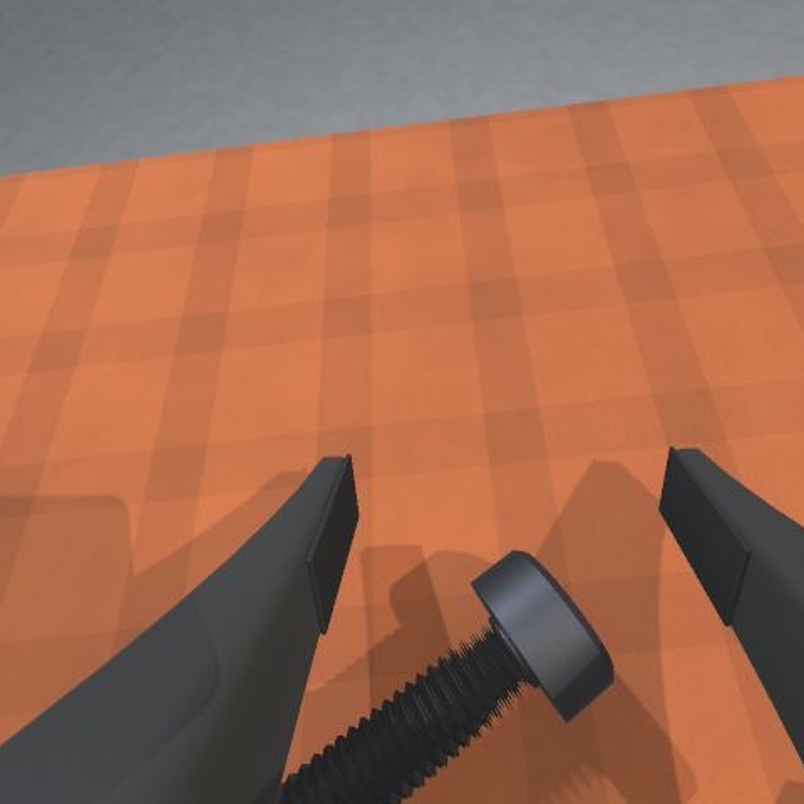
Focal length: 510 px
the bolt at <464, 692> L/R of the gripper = left
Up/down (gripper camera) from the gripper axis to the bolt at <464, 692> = down
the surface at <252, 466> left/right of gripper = left
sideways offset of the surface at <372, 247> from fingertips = left 41 mm
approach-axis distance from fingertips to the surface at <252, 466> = 19 mm
